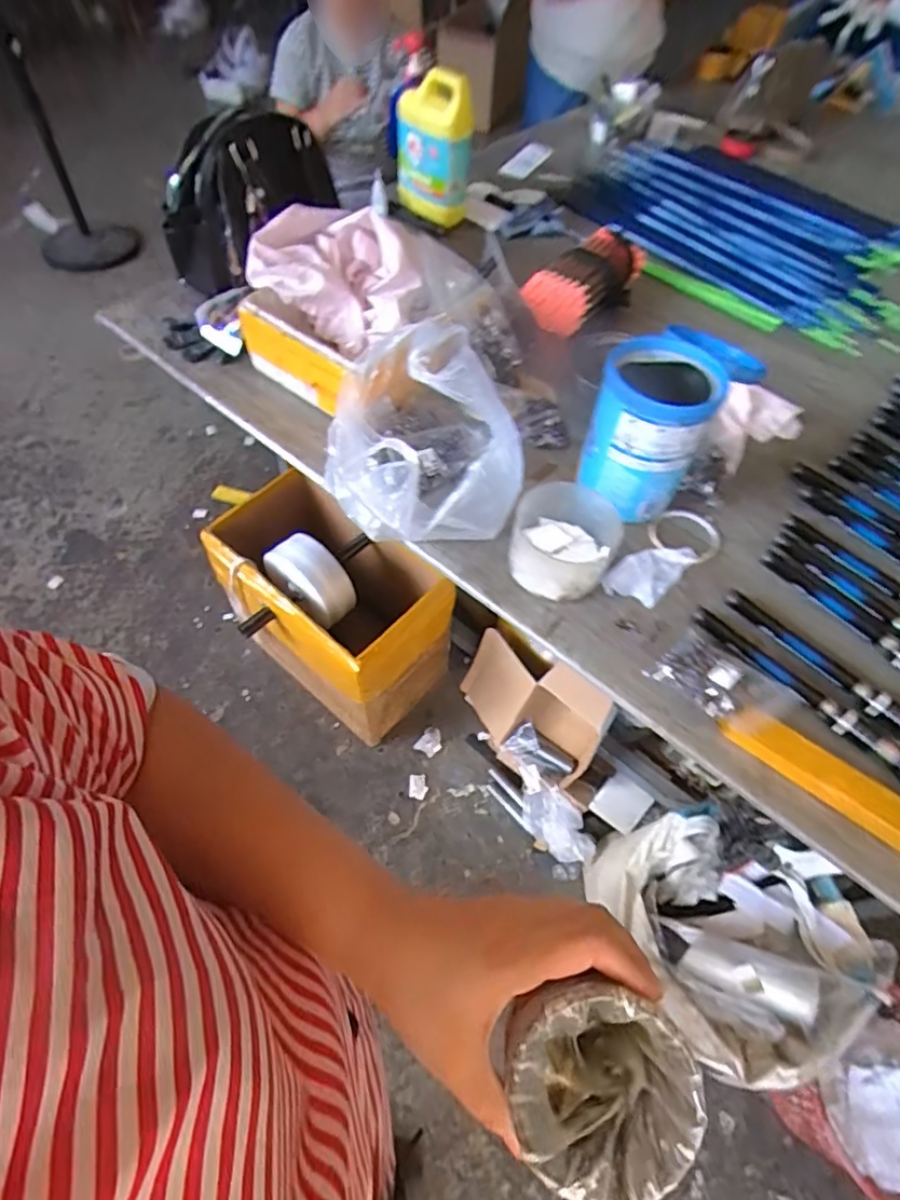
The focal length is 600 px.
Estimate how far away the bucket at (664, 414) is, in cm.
73.6
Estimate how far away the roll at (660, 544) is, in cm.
74.4
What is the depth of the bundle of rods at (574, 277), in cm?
95.9
